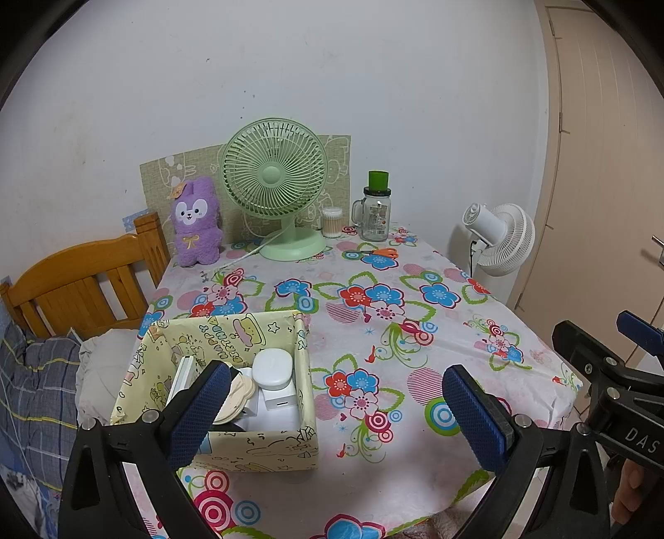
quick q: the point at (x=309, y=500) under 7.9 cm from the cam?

no

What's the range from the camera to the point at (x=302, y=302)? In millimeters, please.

446

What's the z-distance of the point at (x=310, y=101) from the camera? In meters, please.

0.541

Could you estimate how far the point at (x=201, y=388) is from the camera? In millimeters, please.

83

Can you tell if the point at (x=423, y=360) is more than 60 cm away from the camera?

no

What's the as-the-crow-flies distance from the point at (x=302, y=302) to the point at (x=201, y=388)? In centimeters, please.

36.4

